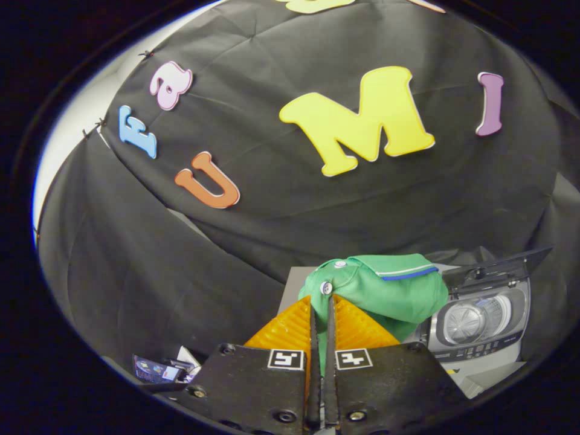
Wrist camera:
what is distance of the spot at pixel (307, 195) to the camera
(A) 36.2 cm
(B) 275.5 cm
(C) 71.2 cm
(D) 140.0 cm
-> C
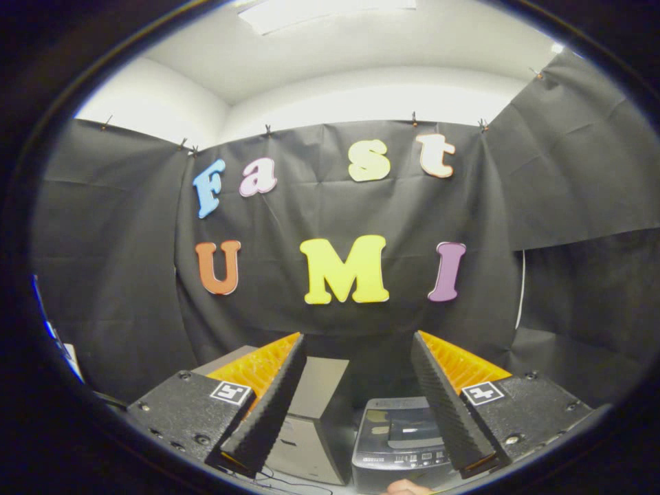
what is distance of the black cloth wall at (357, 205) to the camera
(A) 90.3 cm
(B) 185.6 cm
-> A
